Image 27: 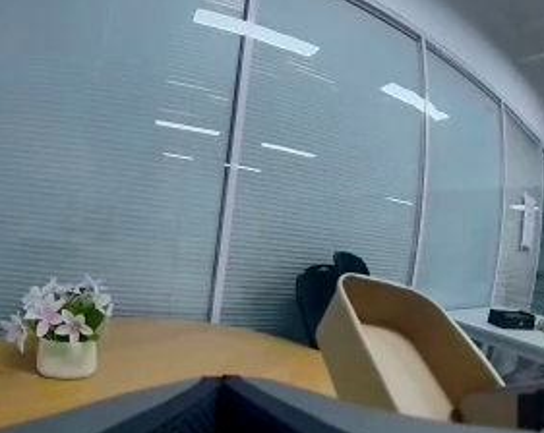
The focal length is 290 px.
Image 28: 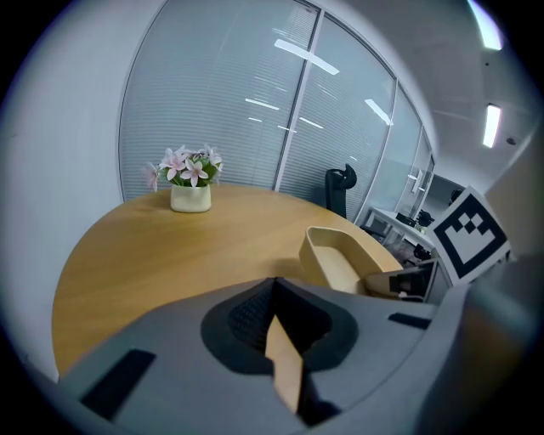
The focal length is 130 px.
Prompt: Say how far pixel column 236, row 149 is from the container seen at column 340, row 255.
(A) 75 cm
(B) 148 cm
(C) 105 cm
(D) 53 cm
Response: A

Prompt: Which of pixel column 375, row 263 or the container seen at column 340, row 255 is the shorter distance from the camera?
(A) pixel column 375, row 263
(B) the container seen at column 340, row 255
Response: A

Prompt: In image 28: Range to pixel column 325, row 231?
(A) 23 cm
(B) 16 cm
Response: A

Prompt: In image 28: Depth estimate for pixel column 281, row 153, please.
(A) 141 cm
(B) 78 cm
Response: B

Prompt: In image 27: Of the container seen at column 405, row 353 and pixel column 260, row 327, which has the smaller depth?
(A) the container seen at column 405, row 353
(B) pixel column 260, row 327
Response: A

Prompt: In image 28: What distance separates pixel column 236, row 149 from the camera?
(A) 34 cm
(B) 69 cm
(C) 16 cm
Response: B

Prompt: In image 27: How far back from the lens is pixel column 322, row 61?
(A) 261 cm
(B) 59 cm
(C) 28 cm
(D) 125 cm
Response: D

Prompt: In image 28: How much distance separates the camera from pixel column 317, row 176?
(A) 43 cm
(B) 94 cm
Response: B

